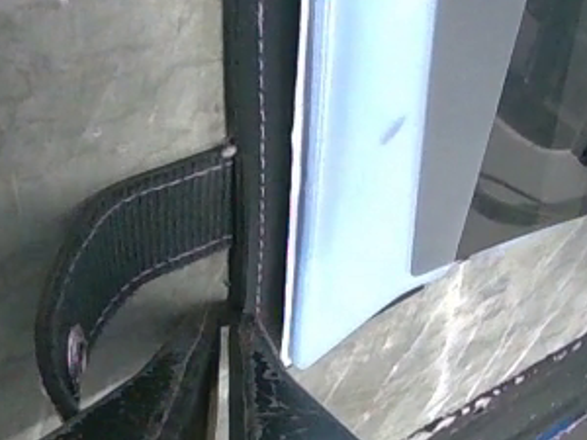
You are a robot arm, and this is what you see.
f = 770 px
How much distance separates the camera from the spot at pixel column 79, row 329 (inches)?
About 4.8 in
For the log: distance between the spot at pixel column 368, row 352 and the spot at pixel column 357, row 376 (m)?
About 0.007 m
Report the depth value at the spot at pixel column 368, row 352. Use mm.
About 203 mm
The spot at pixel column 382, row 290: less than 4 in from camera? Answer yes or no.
No
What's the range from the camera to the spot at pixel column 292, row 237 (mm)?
About 141 mm
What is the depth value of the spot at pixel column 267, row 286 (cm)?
About 14.5 cm
